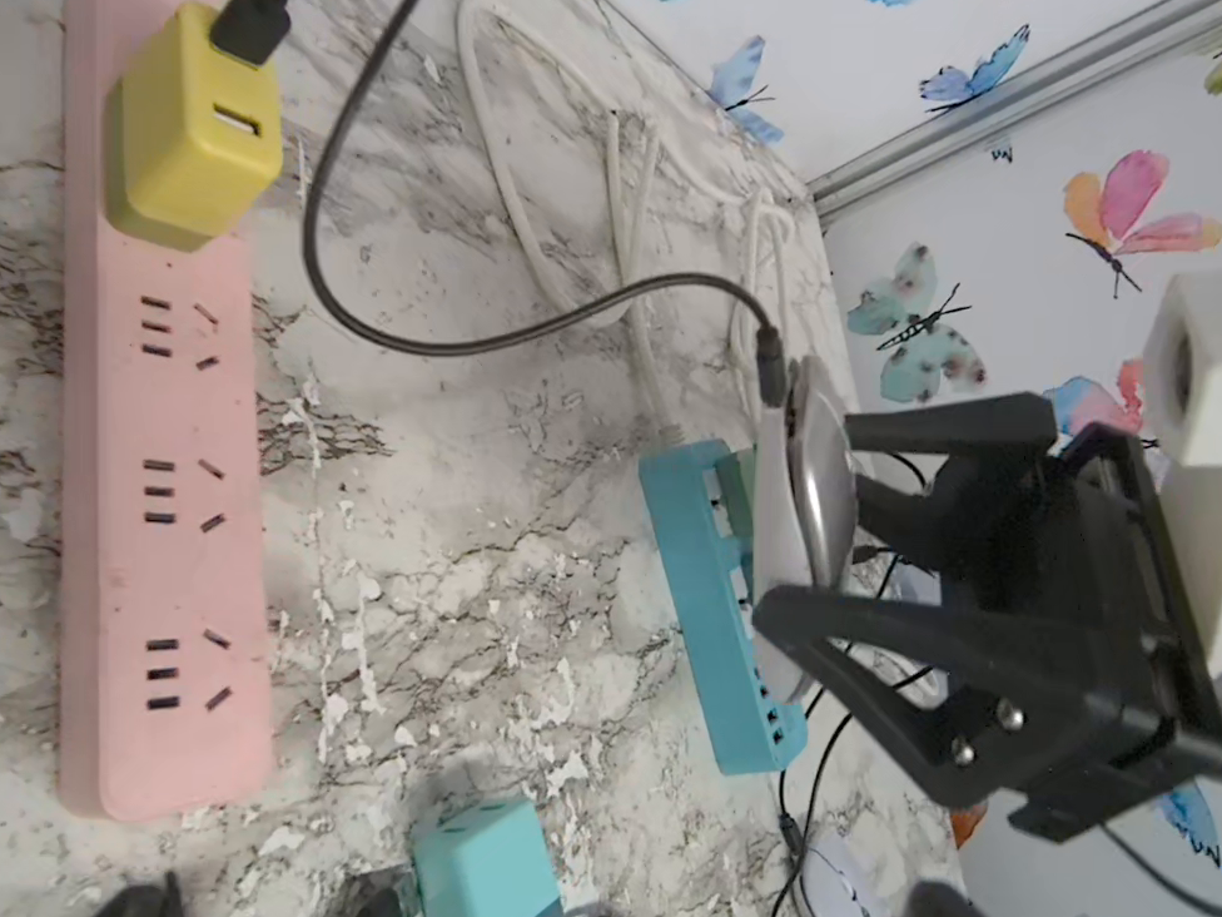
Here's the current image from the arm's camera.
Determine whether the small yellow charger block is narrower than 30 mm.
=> nope
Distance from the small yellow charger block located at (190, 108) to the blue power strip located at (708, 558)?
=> approximately 314 mm
